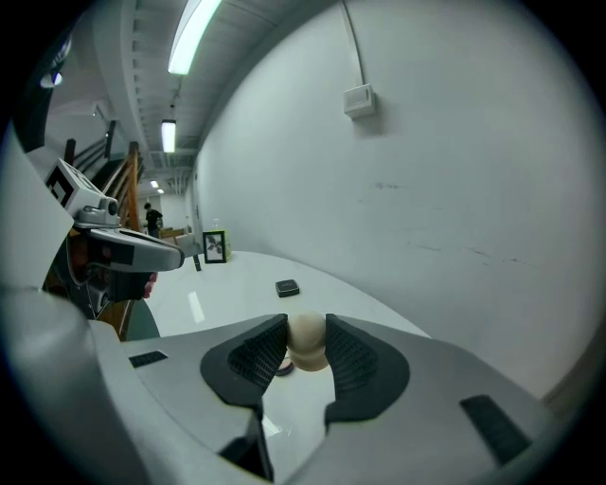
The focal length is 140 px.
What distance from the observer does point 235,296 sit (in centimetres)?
40.2

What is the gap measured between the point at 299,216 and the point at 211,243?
1.475 feet

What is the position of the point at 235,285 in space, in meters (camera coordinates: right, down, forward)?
(-0.252, 0.129, 0.457)

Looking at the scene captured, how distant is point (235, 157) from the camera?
37.94 inches

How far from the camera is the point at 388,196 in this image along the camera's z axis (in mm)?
353

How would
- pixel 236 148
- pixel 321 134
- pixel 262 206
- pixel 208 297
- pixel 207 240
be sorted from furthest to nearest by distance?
pixel 236 148 → pixel 262 206 → pixel 207 240 → pixel 321 134 → pixel 208 297

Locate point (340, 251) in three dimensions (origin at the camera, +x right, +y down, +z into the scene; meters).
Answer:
(0.113, 0.011, 0.500)

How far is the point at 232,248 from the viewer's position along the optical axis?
4.363ft

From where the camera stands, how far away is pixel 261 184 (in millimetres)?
762

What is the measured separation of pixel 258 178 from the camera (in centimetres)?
77.3

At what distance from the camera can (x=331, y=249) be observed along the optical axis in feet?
1.719

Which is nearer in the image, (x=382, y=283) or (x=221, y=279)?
(x=382, y=283)

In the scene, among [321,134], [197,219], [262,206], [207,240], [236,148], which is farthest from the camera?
[197,219]

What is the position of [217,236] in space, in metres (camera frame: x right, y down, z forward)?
(-0.441, -0.058, 0.628)

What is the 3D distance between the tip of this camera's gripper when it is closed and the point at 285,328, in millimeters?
16

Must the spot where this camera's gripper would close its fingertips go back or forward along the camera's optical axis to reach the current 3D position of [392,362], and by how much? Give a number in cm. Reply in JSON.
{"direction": "back", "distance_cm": 6.0}

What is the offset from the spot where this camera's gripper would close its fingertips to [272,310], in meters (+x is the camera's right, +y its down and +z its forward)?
(-0.087, 0.108, 0.245)

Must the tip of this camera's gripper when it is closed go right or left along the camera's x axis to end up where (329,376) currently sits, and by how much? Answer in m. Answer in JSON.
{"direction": "right", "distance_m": 0.042}

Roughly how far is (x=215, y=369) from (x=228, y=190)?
1425 mm

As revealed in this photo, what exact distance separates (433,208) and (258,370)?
43.4 cm

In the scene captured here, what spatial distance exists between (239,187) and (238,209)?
18.1 cm

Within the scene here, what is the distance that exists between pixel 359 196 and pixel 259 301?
0.428 meters

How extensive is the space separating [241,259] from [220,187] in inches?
44.24

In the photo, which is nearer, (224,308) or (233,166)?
(224,308)

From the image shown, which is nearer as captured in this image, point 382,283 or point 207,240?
point 382,283

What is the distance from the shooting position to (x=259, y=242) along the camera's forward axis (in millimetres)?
894

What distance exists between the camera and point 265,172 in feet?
2.350
